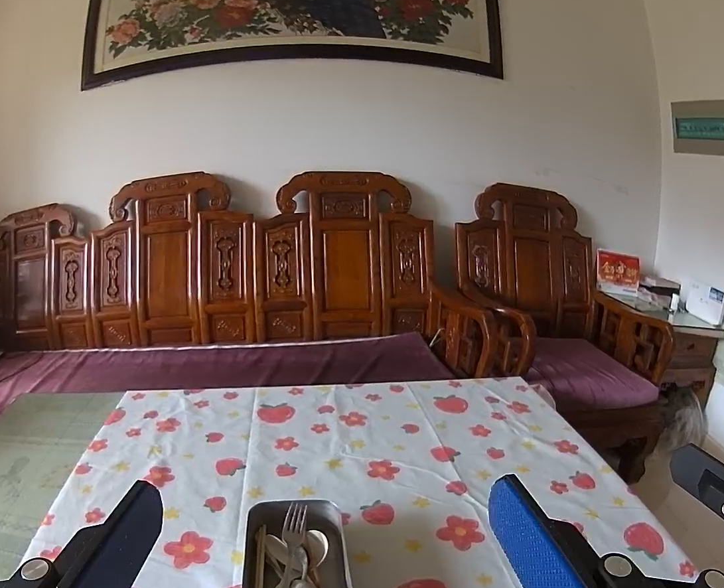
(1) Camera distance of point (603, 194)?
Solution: Point (603, 194) sits about 173.6 cm away.
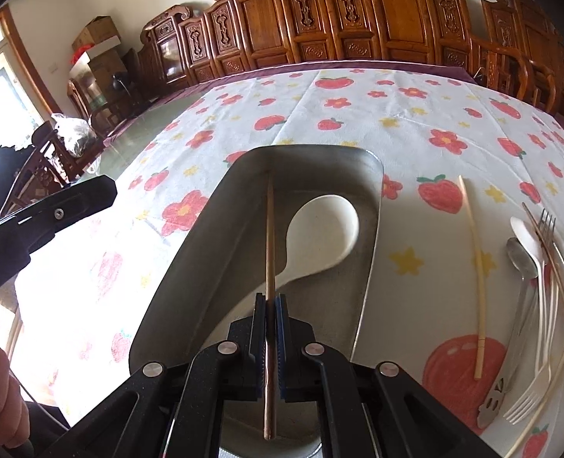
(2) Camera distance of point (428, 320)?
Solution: Point (428, 320) sits about 13.2 cm away.
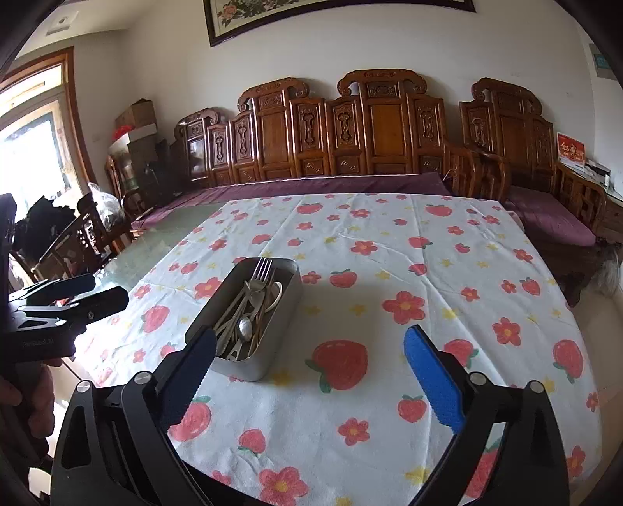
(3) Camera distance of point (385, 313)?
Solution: Point (385, 313) sits about 34.9 cm away.
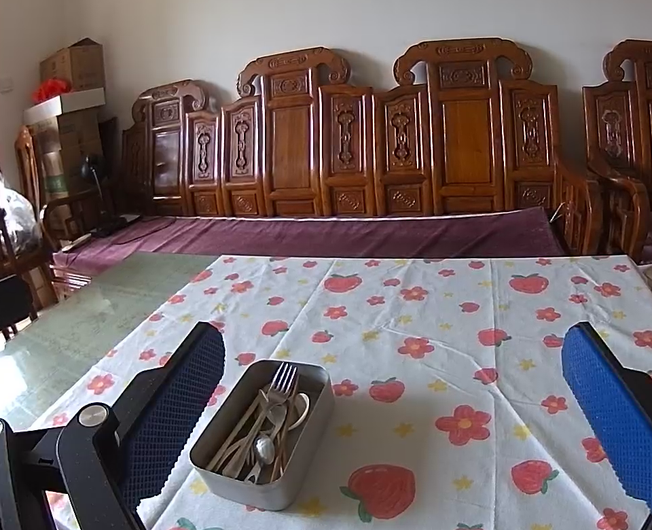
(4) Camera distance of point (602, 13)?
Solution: Point (602, 13) sits about 107.6 cm away.
